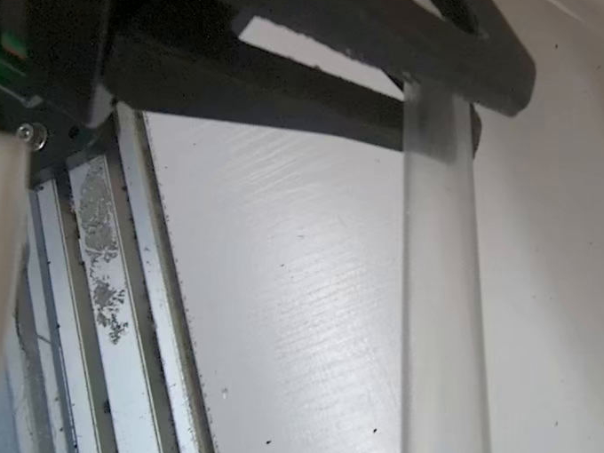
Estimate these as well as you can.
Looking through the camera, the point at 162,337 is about 0.29 meters away.
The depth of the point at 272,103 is 0.14 meters.
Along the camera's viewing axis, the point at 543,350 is 0.21 meters out.
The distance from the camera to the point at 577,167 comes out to 0.22 meters.
